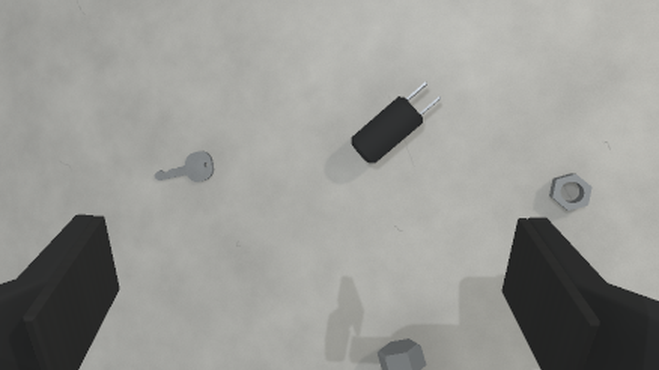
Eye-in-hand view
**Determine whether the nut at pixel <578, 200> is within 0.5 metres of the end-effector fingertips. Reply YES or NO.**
YES

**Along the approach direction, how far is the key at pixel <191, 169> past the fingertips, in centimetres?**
~22.7 centimetres

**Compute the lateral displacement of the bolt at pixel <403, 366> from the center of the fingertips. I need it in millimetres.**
57 millimetres right

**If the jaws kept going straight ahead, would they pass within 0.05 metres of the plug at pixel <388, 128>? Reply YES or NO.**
NO

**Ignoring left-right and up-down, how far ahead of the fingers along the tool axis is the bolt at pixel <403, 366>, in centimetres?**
~11.6 centimetres

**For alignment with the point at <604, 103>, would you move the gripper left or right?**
Right

